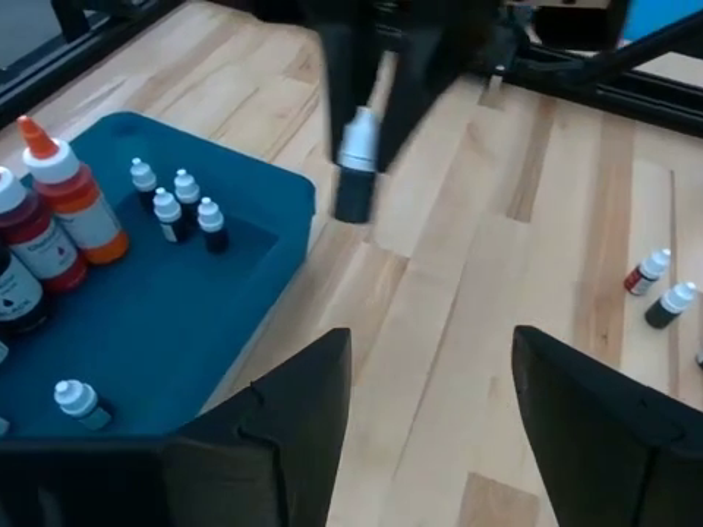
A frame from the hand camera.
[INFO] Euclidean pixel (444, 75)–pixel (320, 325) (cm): 21
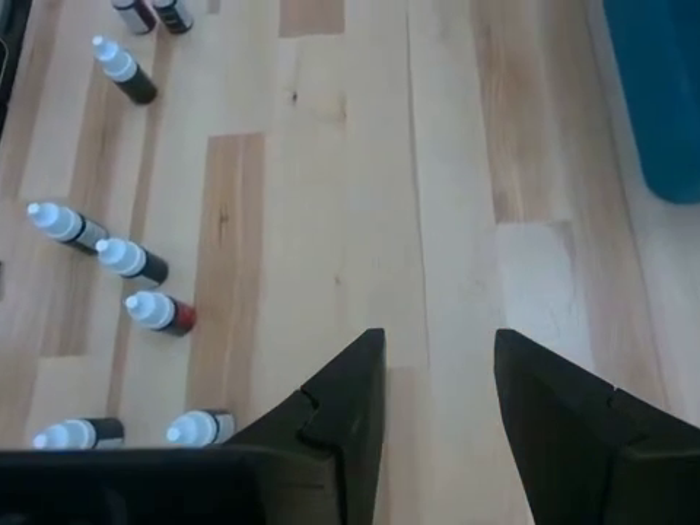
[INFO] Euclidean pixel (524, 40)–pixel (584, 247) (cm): 15
